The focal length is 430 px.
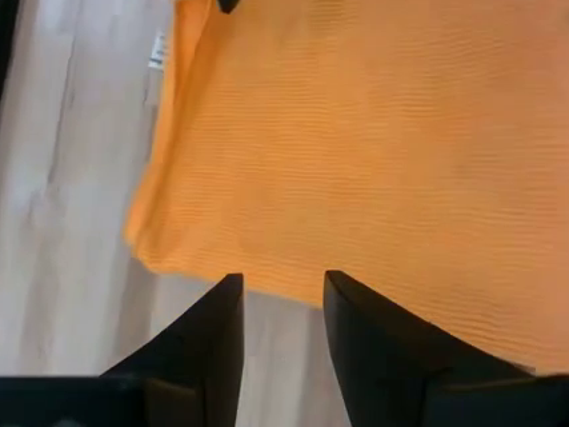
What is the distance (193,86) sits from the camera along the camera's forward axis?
22.4 centimetres

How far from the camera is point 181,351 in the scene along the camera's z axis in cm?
6.3

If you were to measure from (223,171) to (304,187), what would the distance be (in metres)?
0.046

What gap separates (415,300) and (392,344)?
0.328 feet

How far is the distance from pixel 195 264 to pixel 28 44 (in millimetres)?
263

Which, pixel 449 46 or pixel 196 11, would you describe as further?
pixel 196 11

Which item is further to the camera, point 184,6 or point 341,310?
point 184,6

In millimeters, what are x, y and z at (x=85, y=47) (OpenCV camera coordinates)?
(-141, -118, 292)

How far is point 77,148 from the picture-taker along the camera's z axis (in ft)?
0.931

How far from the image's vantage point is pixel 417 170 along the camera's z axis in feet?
0.552

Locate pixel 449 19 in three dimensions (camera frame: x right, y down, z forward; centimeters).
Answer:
(6.2, -7.3, 17.0)

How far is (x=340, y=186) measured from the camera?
0.183 m

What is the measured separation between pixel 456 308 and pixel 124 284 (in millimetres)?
178

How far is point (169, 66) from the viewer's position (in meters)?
0.230

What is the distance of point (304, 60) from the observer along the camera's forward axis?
19.8cm

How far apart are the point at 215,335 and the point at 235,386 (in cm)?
2.2

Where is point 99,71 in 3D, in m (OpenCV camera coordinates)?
(-0.126, -0.096, 0.281)

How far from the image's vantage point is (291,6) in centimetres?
20.6

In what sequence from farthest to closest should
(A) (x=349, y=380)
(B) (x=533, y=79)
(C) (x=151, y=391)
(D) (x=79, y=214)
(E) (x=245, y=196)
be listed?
(D) (x=79, y=214)
(E) (x=245, y=196)
(B) (x=533, y=79)
(A) (x=349, y=380)
(C) (x=151, y=391)

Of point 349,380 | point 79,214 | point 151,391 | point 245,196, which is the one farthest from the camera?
point 79,214

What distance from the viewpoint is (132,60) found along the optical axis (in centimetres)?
26.5

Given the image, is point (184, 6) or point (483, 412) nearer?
point (483, 412)

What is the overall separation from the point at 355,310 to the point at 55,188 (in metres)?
0.277
